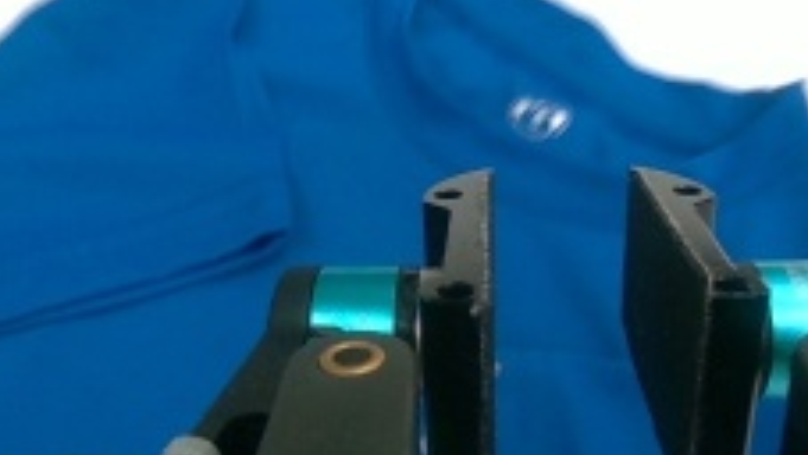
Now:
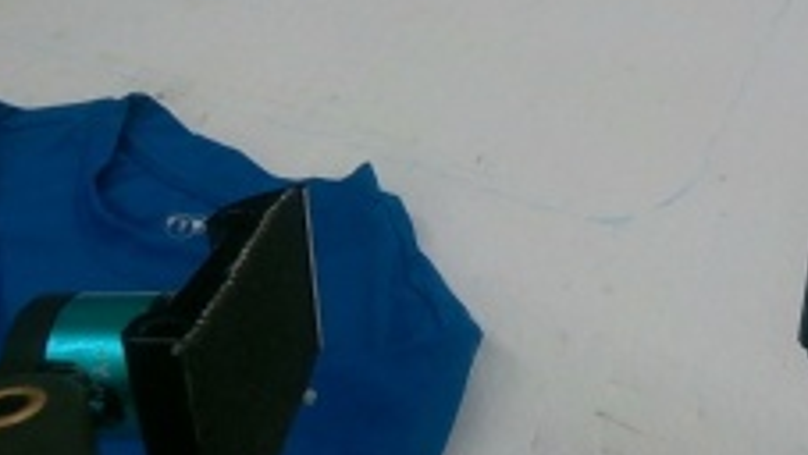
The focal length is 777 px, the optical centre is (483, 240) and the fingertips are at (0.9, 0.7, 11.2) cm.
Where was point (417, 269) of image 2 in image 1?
out of view
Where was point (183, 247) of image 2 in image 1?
[539, 148]
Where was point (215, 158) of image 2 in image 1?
[555, 24]
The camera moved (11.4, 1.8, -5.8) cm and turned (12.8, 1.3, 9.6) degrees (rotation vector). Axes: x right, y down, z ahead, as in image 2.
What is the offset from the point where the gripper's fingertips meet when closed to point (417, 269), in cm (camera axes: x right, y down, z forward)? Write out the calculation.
In image 1: out of view, so can't triangulate
Depth by eye ≈ 24.5 cm
Right of the camera = (x - centre x) × depth / focal length = (417 - 483) × 24.5 / 777 = -2.1 cm
Down from the camera = (y - centre y) × depth / focal length = (269 - 240) × 24.5 / 777 = 0.9 cm
Offset = (right, down, depth) - fingertips = (-2.1, 0.9, 24.5) - (0.9, 0.7, 11.2) = (-3.0, 0.2, 13.3) cm
Between the fingers? no
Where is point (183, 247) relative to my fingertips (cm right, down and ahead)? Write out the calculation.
In image 1: (539, 148)
Lens distortion: small
Corrected for the turn = (539, 148) rotated by (-12.8, -1.3, -9.6) degrees = (520, 315)
Parallax in x = 520 - 183 = 337 px
Pixels from centre = 520 - 483 = 37 px
Depth = (focal length × move right - pixels from centre × move ahead) / parallax = (777 × 11.4 - 37 × (-5.8)) / 337 = (8857.8 - (-214.6)) / 337 = 9072.4 / 337 = 26.9 cm
Right of the camera = (x - centre x) × depth / focal length = (183 - 483) × 26.9 / 777 = -10.4 cm
Down from the camera = (y - centre y) × depth / focal length = (247 - 240) × 26.9 / 777 = 0.2 cm
Offset = (right, down, depth) - fingertips = (-10.4, 0.2, 26.9) - (0.9, 0.7, 11.2) = (-11.3, -0.5, 15.7) cm
Between the fingers? no
